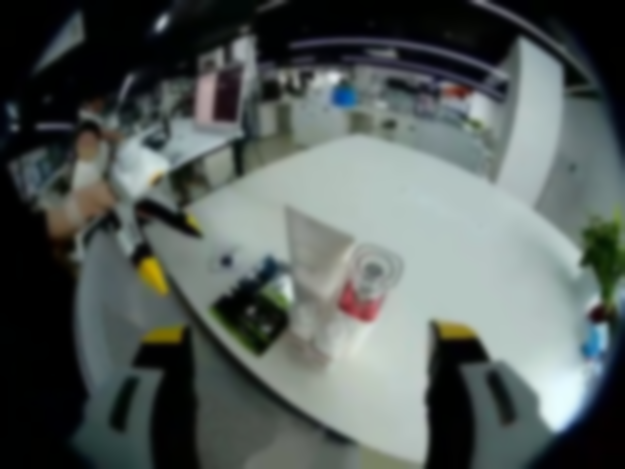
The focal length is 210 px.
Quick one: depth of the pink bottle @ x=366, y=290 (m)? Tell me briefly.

Maybe 0.145 m.

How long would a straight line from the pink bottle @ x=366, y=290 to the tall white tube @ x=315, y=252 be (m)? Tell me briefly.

They're about 0.048 m apart.

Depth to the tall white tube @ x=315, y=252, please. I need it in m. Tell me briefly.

I'd estimate 0.154 m.

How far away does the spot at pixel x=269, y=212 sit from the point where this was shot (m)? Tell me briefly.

0.467 m or so.

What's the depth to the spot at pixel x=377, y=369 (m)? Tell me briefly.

Maybe 0.212 m.

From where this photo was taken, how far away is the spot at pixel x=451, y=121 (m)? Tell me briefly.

About 2.772 m from the camera.

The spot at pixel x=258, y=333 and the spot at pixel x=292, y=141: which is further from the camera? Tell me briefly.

It would be the spot at pixel x=292, y=141.

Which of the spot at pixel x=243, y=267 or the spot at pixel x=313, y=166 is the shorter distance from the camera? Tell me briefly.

That would be the spot at pixel x=243, y=267.

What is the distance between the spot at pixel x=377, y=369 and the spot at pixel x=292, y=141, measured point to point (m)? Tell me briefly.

They're about 3.586 m apart.

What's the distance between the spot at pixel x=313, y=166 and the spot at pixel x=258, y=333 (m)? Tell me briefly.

Just about 0.570 m.

